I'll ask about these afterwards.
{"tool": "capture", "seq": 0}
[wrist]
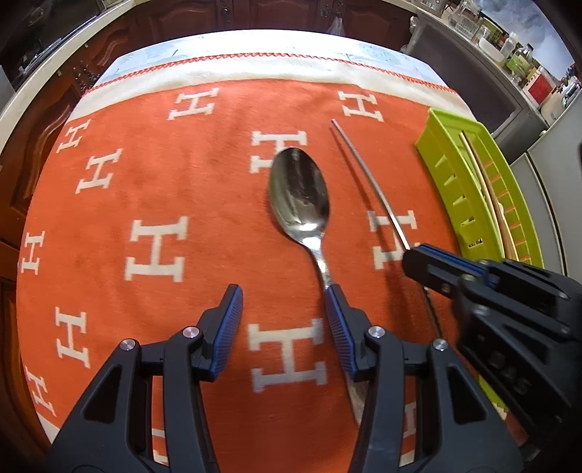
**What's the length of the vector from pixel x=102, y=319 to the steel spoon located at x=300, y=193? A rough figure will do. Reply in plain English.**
The straight-line distance between pixel x=102, y=319 and the steel spoon located at x=300, y=193 is 7 inches.

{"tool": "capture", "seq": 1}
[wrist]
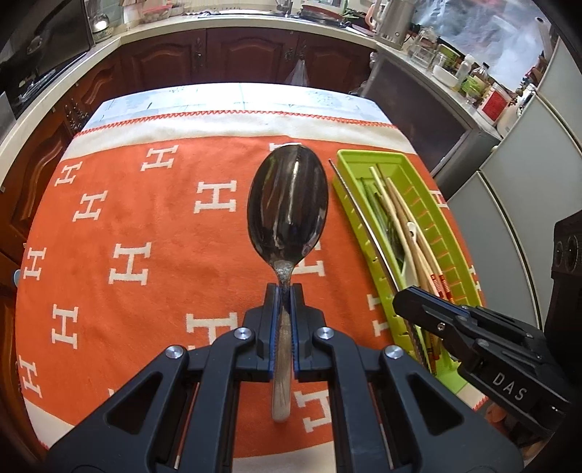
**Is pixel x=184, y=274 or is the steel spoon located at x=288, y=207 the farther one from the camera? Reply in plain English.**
Between pixel x=184, y=274 and the steel spoon located at x=288, y=207, the greater distance from the camera belongs to pixel x=184, y=274.

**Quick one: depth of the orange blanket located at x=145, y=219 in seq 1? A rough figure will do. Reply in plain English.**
The distance from the camera to the orange blanket located at x=145, y=219 in seq 1 is 8 inches.

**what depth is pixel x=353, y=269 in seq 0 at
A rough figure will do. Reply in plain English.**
The distance between the lens and pixel x=353, y=269 in seq 0 is 6 inches.

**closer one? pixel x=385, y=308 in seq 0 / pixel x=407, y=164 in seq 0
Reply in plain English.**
The nearer to the camera, of pixel x=385, y=308 in seq 0 and pixel x=407, y=164 in seq 0, is pixel x=385, y=308 in seq 0.

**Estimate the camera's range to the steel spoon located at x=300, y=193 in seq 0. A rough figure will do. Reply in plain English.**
The distance from the camera to the steel spoon located at x=300, y=193 in seq 0 is 5 inches.

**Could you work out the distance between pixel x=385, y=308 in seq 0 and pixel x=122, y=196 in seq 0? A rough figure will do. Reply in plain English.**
Going straight from pixel x=385, y=308 in seq 0 to pixel x=122, y=196 in seq 0 covers 8 inches.

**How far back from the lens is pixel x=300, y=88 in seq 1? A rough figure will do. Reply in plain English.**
The camera's distance to pixel x=300, y=88 in seq 1 comes out to 17 inches.

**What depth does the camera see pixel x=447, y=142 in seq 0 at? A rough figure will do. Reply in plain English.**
The range from the camera to pixel x=447, y=142 in seq 0 is 6 inches.

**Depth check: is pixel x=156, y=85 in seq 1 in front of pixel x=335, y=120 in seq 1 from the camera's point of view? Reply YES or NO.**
NO

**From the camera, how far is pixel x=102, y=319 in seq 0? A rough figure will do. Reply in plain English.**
Pixel x=102, y=319 in seq 0 sits 4 inches from the camera.

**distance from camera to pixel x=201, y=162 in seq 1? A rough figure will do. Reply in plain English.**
The camera sees pixel x=201, y=162 in seq 1 at a depth of 10 inches.

